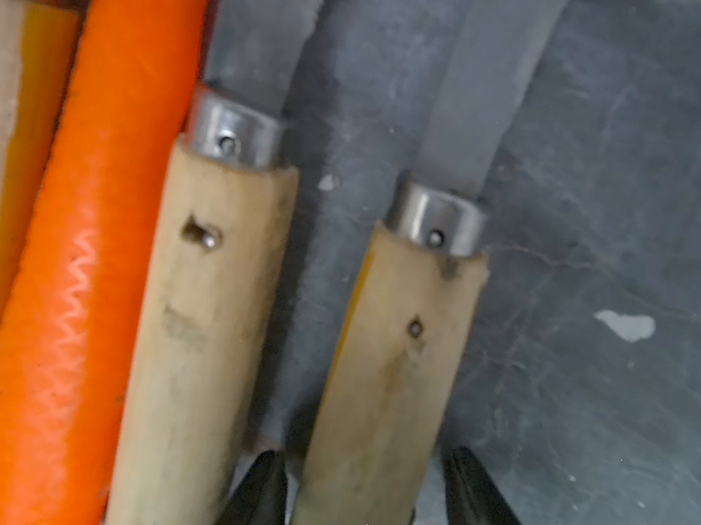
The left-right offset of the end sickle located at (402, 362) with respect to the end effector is 0.5 cm to the right.
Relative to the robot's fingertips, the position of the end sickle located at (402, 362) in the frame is higher.
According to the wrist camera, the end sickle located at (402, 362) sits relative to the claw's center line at 4.0 cm up.
